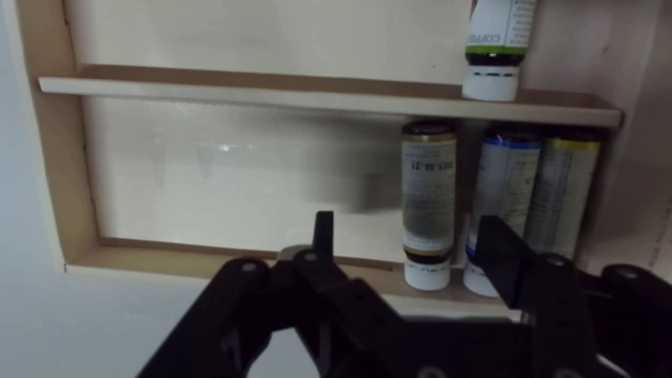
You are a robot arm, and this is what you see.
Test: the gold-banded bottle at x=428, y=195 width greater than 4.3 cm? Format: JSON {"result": false}
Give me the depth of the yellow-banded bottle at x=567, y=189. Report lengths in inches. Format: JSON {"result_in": 6.5}
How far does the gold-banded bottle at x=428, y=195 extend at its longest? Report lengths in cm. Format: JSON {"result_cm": 8.1}
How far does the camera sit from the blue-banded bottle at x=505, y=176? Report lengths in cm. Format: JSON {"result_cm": 16.5}
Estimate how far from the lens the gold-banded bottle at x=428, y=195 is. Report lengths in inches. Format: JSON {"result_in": 6.7}
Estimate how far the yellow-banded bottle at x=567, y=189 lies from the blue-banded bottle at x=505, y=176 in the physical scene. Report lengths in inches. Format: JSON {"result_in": 1.0}
